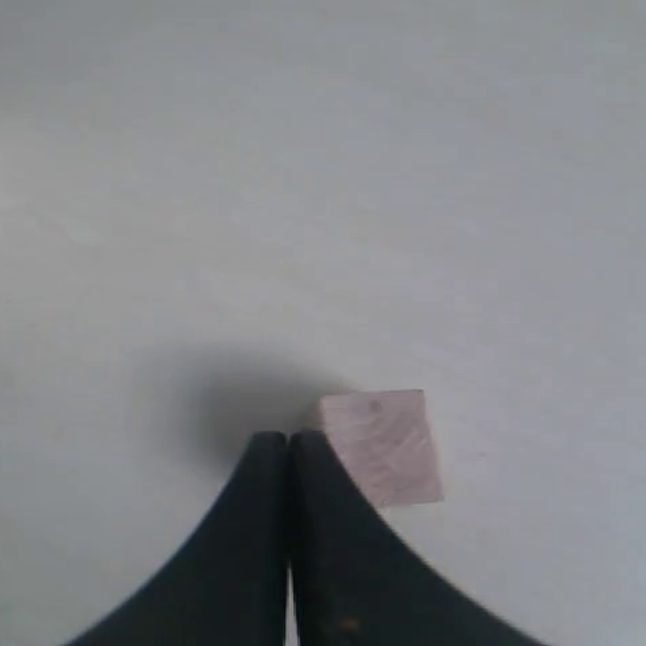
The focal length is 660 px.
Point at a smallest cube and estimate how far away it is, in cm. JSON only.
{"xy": [380, 434], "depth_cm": 23.3}
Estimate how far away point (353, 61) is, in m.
0.333
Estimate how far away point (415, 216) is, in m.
0.309
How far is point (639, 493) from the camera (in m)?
0.279
